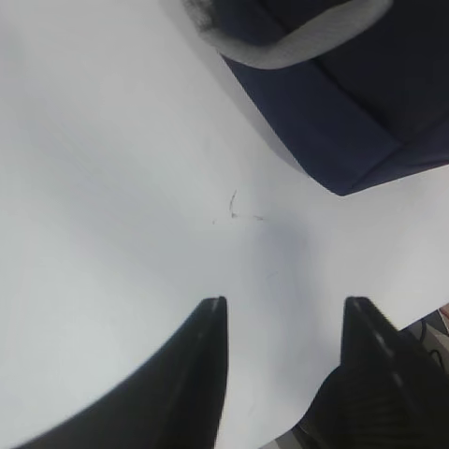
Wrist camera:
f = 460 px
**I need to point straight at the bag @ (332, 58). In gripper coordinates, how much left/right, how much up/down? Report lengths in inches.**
0.9 inches right / 2.4 inches up

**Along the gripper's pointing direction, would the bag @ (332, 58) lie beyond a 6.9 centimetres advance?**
yep

